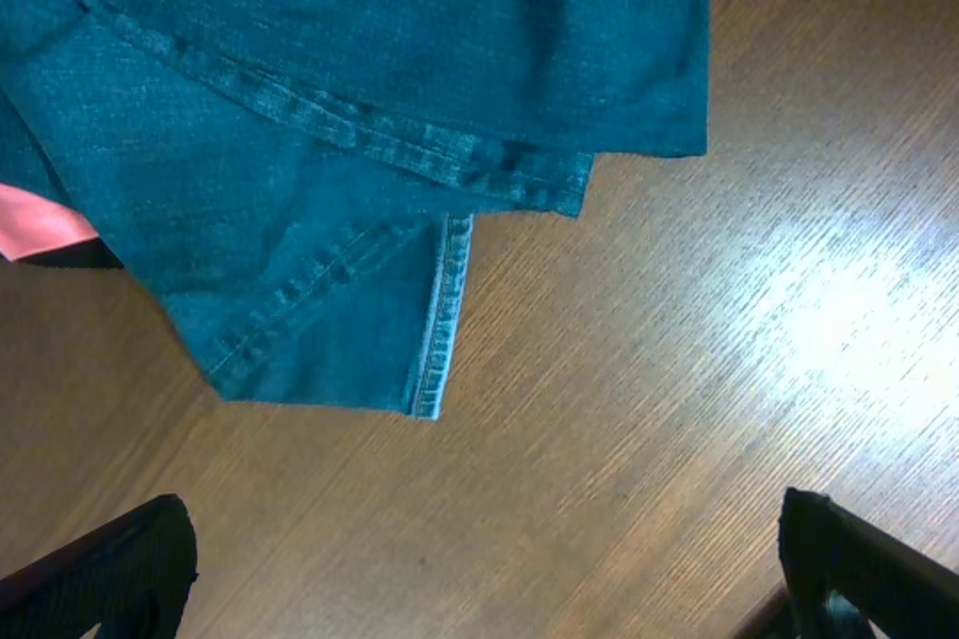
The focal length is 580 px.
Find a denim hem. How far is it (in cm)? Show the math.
Position in the image: (459, 222)
Edges: (424, 418), (462, 215)
Apparent size = √((462 - 424)² + (418 - 215)²) = 207 px
Actual size ≈ 10.3 cm
Distance from the camera = focal length × actual size / apparent size = 580 × 10.3 / 207 = 28.9 cm
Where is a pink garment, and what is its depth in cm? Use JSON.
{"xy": [29, 228], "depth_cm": 23.7}
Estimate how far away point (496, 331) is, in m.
0.294
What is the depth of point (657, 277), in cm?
28.9
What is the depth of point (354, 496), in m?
0.310
